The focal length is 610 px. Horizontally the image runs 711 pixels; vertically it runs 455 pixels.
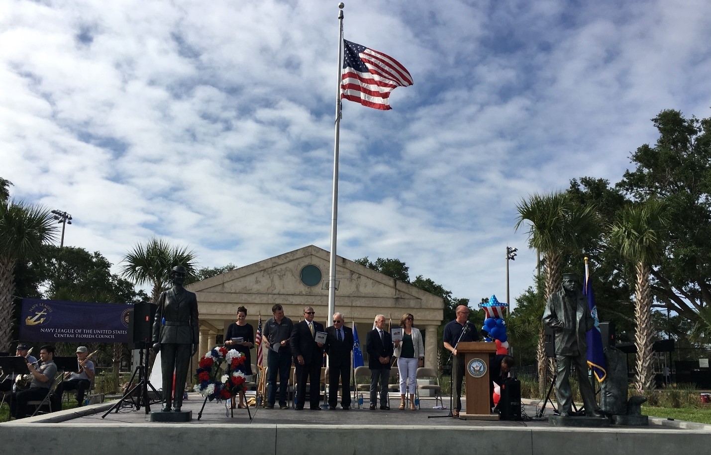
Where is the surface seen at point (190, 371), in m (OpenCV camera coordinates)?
(-6.29, 5.50, 23.23)

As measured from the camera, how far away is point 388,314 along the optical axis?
31.1 meters

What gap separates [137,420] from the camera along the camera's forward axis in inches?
378

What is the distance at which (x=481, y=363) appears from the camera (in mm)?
10625

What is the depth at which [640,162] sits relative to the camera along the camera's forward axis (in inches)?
1531

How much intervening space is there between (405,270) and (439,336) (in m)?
17.0

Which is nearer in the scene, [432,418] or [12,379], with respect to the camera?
[432,418]

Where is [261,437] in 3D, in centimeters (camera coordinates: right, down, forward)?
(-126, 281, 815)

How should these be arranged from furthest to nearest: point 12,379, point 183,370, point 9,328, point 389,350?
point 9,328 > point 12,379 > point 389,350 > point 183,370

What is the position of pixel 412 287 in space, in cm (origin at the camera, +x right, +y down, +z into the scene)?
(294, 309, 3131)

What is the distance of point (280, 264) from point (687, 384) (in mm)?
21505

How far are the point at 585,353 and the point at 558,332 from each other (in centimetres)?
55

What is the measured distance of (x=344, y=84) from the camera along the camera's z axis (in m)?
18.6

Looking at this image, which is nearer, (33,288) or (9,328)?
(9,328)

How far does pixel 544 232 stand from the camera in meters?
21.7

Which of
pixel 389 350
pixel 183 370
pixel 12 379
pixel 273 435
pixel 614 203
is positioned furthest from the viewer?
pixel 614 203

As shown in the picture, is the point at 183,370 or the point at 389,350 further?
the point at 389,350

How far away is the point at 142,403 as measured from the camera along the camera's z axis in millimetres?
13953

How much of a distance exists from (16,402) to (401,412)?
7.99 m

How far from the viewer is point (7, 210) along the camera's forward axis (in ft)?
76.6

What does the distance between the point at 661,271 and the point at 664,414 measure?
20782 mm

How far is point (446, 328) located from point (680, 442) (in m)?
4.97

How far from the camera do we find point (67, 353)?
35312mm
